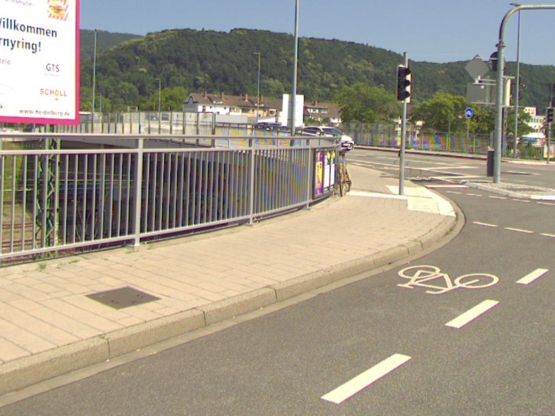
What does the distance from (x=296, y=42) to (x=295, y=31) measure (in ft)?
1.39

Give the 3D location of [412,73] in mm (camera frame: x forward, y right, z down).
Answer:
(15552, 3325, -3235)

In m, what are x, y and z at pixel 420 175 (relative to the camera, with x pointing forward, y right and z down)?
(21.69, 4.80, -1.09)

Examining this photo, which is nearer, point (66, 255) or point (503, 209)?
point (503, 209)

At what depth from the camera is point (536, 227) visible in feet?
36.0

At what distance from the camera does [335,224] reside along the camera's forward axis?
31.2ft

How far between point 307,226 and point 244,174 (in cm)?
119

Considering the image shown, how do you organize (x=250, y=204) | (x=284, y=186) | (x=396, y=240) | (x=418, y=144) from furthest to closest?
(x=418, y=144) → (x=284, y=186) → (x=250, y=204) → (x=396, y=240)

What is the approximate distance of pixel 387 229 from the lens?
31.1ft

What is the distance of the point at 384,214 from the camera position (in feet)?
35.8

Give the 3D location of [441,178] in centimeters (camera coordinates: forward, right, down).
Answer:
(2102, 531, -98)

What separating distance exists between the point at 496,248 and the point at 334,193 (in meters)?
5.34

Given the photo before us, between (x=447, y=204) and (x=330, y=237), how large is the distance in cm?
596

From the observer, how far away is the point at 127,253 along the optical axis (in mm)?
43232

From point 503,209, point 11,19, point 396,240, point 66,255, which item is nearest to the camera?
point 11,19

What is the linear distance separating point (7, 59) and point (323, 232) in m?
4.85

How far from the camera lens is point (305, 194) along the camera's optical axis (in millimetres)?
11346

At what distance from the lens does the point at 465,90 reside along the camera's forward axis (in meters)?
18.6

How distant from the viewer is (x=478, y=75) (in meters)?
18.7

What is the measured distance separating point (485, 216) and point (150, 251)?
3502cm

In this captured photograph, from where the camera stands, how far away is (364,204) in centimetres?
1265

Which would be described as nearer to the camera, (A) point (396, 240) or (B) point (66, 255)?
(A) point (396, 240)

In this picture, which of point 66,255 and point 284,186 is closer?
point 284,186
